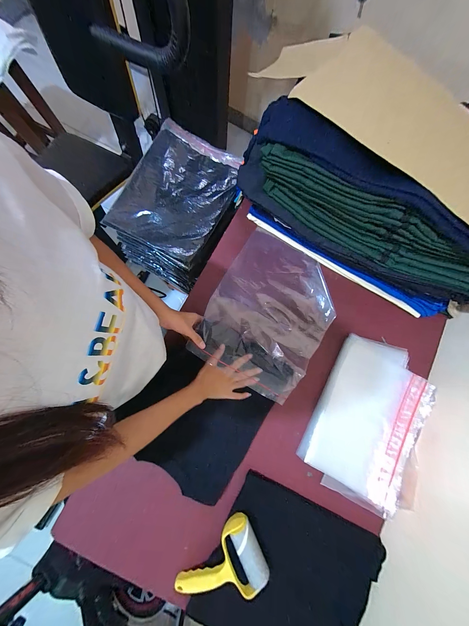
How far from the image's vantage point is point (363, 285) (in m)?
0.54

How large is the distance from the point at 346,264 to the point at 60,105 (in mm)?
1752

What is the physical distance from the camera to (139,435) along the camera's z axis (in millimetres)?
357

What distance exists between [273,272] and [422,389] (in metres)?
0.46

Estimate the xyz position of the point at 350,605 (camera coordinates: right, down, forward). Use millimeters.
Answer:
(251, 632, 437)

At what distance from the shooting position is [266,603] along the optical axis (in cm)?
44.2

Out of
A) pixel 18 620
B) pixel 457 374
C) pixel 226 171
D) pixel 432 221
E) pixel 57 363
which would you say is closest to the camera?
pixel 57 363

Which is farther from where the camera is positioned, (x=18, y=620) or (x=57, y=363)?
(x=18, y=620)

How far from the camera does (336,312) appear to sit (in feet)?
1.76

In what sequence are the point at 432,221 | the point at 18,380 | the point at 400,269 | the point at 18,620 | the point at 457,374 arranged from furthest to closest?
the point at 18,620 → the point at 457,374 → the point at 400,269 → the point at 432,221 → the point at 18,380

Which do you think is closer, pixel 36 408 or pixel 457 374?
pixel 36 408

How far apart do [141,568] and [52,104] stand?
2.01m

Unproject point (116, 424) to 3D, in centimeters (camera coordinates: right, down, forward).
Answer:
(-20.4, 19.3, 35.1)

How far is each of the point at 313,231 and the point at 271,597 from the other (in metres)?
0.82

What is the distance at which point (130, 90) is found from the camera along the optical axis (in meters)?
0.71

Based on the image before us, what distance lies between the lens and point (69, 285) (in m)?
0.19

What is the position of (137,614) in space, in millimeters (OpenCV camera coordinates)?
(-400, 1248, 836)

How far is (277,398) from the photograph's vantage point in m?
0.46

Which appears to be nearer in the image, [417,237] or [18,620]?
[417,237]

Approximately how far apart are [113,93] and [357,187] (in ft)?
3.14

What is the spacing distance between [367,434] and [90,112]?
1.97m

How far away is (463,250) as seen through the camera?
35.6 cm

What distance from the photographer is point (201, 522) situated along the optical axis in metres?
0.45
